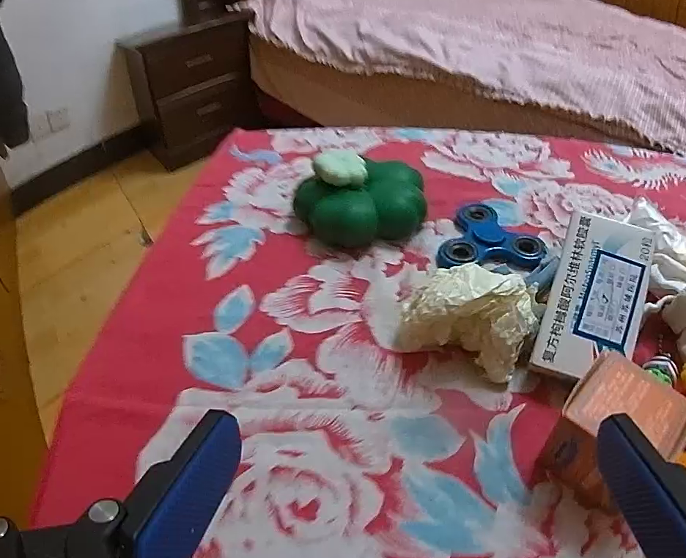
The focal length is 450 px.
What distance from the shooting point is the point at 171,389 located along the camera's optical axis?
0.228 meters

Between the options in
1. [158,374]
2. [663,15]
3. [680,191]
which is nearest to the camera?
[158,374]

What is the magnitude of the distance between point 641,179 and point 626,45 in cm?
111.6

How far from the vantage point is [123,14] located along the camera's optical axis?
4.592 ft

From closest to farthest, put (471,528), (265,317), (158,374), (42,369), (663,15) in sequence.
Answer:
1. (471,528)
2. (158,374)
3. (265,317)
4. (42,369)
5. (663,15)

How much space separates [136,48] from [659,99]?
4.914 ft

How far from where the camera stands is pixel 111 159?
5.562 ft

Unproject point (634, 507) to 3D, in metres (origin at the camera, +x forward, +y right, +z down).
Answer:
(0.073, 0.061, 0.050)

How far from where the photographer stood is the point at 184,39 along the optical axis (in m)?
1.327

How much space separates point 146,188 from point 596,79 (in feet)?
4.766

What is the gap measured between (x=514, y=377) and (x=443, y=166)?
0.716 ft

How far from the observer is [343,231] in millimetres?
288

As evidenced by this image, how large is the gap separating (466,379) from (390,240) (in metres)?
0.118

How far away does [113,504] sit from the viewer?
7.1 centimetres

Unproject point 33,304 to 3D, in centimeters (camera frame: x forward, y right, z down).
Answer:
(114.1, -95.9, 7.0)

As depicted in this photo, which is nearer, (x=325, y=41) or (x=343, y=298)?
(x=343, y=298)

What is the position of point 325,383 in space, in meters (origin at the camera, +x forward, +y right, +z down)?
(0.223, -0.009, 0.052)

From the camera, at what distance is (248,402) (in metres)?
0.218

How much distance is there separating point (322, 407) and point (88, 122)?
6.029ft

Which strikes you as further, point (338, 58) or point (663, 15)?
point (663, 15)

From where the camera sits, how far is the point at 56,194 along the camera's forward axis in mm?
1608

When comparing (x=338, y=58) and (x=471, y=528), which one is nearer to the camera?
(x=471, y=528)

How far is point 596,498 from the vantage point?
0.151 metres
